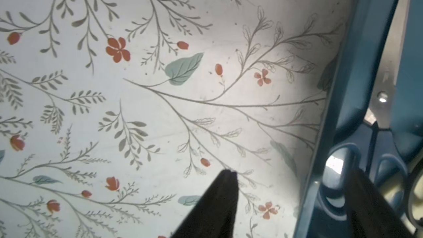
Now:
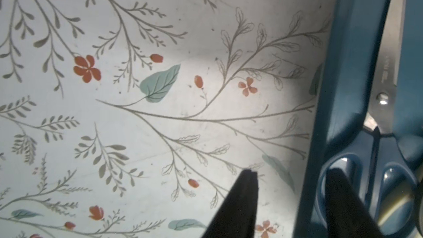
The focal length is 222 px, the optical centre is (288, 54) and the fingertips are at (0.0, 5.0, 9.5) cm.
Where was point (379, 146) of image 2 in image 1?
[377, 139]
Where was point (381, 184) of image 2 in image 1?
[377, 172]
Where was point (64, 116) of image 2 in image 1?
[93, 91]
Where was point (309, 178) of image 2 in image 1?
[316, 165]
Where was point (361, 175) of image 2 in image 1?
[359, 163]
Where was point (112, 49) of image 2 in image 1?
[142, 33]
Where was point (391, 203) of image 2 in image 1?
[385, 191]
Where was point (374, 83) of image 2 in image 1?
[375, 83]
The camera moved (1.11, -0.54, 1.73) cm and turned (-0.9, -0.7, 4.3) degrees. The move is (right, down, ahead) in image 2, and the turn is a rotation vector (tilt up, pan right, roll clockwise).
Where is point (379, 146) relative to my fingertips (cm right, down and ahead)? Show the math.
Same point in image 1: (377, 139)
Lens distortion: small
Corrected for the turn = (377, 139) rotated by (0.9, 0.7, -4.3) degrees = (386, 128)
Parallax in y = 128 − 146 = -18 px
Pixels from centre = 128 − 54 = 74 px
Depth = (focal length × move down − pixels from centre × move ahead) ÷ parallax = (222 × (-0.54) − 74 × 1.73) ÷ (-18) = (-119.88 − 128.02) ÷ (-18) = -247.9 ÷ (-18) = 13.8 cm
Right of the camera ≈ 5.7 cm
Down from the camera ≈ 5.4 cm
Offset = (right, down, depth) − fingertips = (5.7, 5.4, 13.8) − (0.0, 5.0, 9.5) = (5.7, 0.4, 4.3) cm
Between the fingers? no
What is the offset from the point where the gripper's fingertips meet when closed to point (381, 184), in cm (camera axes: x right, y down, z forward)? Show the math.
Same point in image 1: (377, 172)
Lens distortion: small
Corrected for the turn = (377, 172) rotated by (0.9, 0.7, -4.3) degrees = (388, 161)
Parallax in y = 161 − 184 = -23 px
Pixels from centre = 161 − 54 = 107 px
Depth = (focal length × move down − pixels from centre × move ahead) ÷ parallax = (222 × (-0.54) − 107 × 1.73) ÷ (-23) = (-119.88 − 185.11) ÷ (-23) = -304.99 ÷ (-23) = 13.3 cm
Right of the camera ≈ 5.6 cm
Down from the camera ≈ 7.3 cm
Offset = (right, down, depth) − fingertips = (5.6, 7.3, 13.3) − (0.0, 5.0, 9.5) = (5.6, 2.3, 3.8) cm
Between the fingers? no
